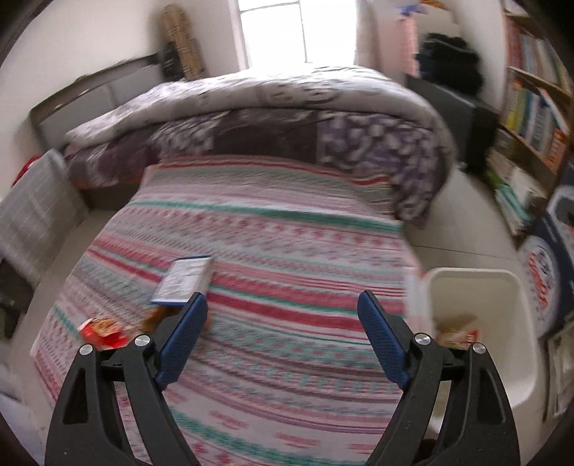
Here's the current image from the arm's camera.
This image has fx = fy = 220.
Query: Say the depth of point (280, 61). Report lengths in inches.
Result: Around 76.1 inches
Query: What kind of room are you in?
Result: A bedroom.
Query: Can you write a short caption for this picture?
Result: A gripper reaches toward a few small items on a striped cloth, with a bed and a bookshelf in the background.
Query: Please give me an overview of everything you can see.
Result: Two dark gripper fingers are in front of a striped cloth that has a few small items on it, including a red one and a brown one next to something with a pale, flat top. A white, open bin stands to the right, with some crumpled material inside. Behind them are a bed with patterned bedding, a bright window and a shelf full of books.
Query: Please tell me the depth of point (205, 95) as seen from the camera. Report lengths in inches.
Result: Around 21.3 inches
